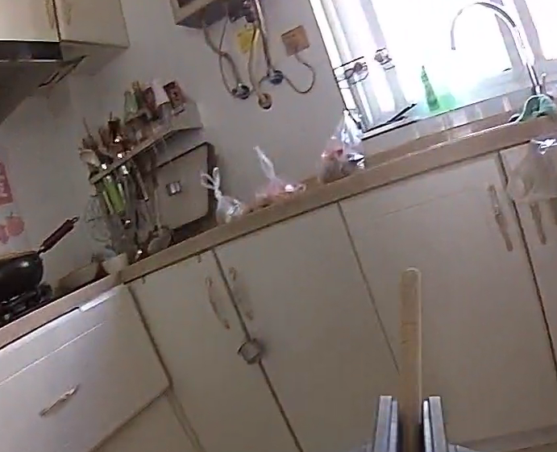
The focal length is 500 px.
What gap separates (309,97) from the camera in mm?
1660

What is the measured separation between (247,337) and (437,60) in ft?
3.448

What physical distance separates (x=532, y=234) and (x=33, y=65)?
1561mm

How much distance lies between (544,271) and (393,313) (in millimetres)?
356

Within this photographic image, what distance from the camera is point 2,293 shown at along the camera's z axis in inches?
53.45

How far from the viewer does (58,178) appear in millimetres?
1995

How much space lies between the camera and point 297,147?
169.4cm

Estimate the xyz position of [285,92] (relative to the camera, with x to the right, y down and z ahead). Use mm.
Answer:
(10, -465, 1697)

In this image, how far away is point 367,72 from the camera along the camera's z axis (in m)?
1.621

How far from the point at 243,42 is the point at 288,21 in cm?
17.8

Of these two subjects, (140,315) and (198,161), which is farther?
(198,161)

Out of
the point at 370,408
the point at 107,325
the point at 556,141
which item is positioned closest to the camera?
the point at 556,141

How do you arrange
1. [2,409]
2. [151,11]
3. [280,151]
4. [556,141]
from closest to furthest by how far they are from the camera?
[556,141]
[2,409]
[280,151]
[151,11]

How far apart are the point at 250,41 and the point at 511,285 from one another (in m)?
1.242

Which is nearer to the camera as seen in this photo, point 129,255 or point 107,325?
point 107,325

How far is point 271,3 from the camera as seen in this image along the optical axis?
165.8 cm

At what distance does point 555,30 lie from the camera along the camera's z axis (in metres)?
1.328

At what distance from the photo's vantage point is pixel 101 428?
1192 mm

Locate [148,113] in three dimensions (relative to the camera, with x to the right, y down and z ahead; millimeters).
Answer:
(-515, -436, 1847)

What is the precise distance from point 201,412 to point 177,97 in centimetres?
113.3

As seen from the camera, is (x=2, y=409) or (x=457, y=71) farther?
(x=457, y=71)

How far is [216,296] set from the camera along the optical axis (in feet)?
4.296

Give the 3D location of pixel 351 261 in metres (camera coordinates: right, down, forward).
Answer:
(0.167, 0.081, 1.123)
